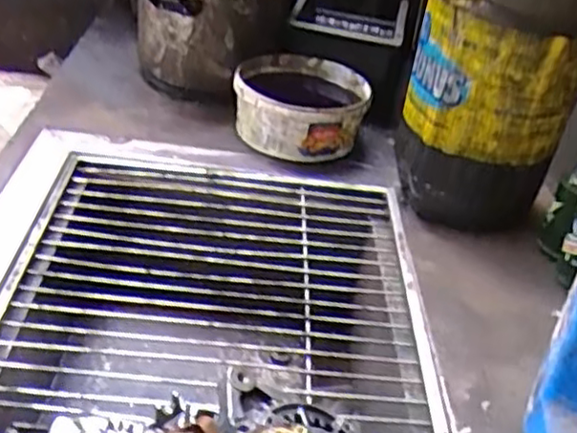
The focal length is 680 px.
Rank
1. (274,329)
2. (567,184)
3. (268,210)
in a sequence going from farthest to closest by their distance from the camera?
(268,210) → (567,184) → (274,329)

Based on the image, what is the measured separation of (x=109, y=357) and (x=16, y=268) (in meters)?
0.144

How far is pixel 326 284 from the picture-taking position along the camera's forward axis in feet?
2.484

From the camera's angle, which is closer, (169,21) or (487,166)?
(487,166)

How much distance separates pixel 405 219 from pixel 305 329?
238 millimetres

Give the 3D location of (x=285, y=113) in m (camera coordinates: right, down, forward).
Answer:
(-0.004, -0.136, 0.898)

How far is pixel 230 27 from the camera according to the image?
98.6 centimetres

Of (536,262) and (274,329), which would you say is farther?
(536,262)

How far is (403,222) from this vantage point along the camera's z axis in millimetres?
862

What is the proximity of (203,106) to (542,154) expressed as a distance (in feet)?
1.618

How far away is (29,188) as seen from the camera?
892 millimetres

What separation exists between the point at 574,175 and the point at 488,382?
260 millimetres

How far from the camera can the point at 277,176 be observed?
2.987ft

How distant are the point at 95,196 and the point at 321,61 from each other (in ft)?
1.310

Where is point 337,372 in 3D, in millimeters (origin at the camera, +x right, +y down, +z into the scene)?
(48, 151, 665)

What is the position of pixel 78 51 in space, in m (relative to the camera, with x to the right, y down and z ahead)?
(-0.368, -0.290, 1.195)

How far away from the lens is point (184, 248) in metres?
0.783

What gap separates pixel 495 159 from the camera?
30.72 inches

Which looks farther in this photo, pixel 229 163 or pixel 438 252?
pixel 229 163

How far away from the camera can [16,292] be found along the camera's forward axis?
680mm

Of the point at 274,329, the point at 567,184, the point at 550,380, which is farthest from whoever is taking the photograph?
the point at 567,184

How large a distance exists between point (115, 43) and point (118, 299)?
62.2cm

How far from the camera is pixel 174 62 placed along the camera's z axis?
101.1 cm
